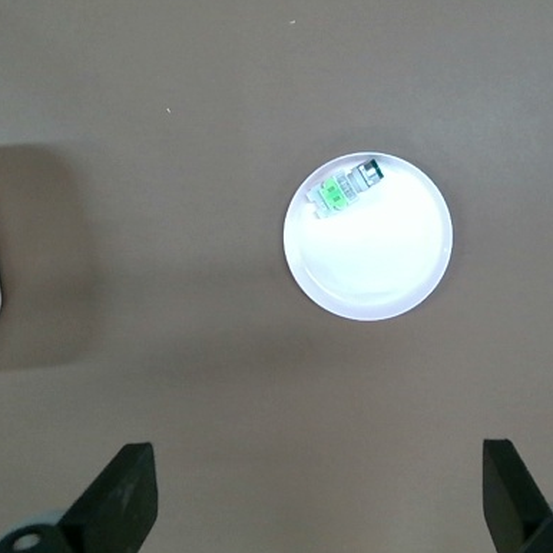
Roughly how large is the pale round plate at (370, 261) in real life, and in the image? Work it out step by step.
True span ≈ 18.4 cm
Edges: (368, 152), (368, 320)
Apparent span = 320 - 152 = 168 px
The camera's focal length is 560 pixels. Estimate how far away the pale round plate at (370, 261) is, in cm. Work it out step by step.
Depth = focal length × true span / apparent span = 560 × 18.4 / 168 = 61.3 cm
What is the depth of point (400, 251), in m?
0.618
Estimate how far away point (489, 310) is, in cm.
62.7
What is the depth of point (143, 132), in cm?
61.5
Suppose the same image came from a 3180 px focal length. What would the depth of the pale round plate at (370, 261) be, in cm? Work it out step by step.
Depth = focal length × true span / apparent span = 3180 × 18.4 / 168 = 348.3 cm
